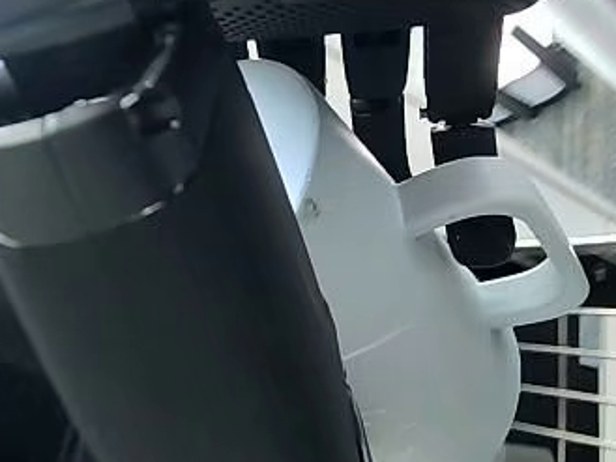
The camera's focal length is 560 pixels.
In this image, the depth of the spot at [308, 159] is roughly 10.6 centimetres.
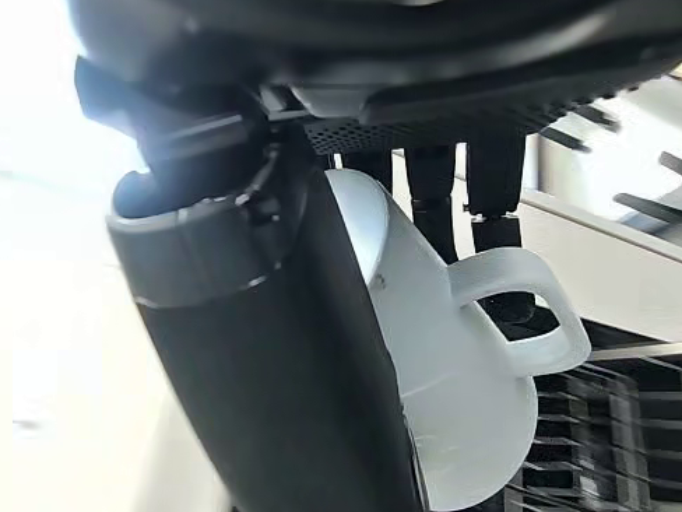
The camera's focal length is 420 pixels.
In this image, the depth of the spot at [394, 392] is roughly 8.7 centimetres.
